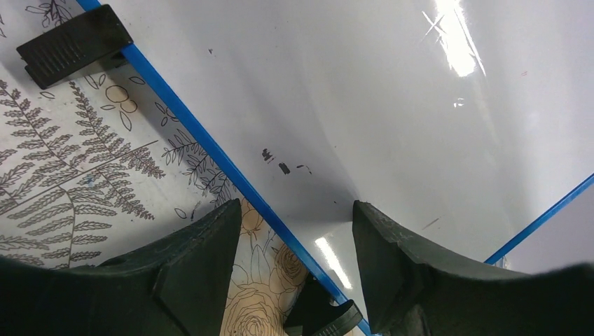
Q1. How far into the scene is the whiteboard at (364,91), counting from the camera?
a. 14 cm
b. 31 cm
A1. a

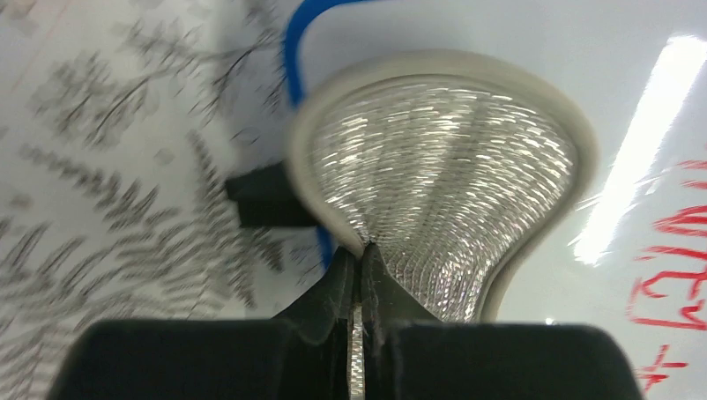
Q2. How far into the scene is the whiteboard at (529,36), counting from the camera?
a. 5 cm
b. 14 cm
c. 3 cm
d. 9 cm
A2. b

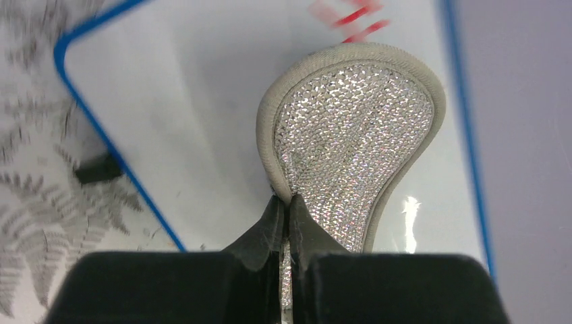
Q3. How far into the scene is the red writing at (351,17), counting from the camera?
a. 14 cm
b. 30 cm
c. 7 cm
A3. a

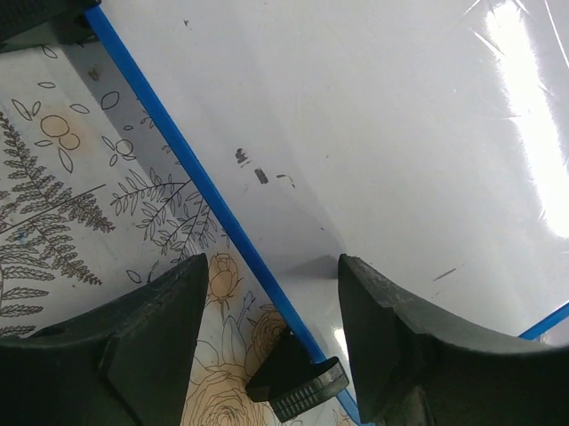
Q4. How far into the scene is the board at (392,116), counting from the camera?
a. 54 cm
b. 102 cm
c. 15 cm
d. 28 cm
A4. c

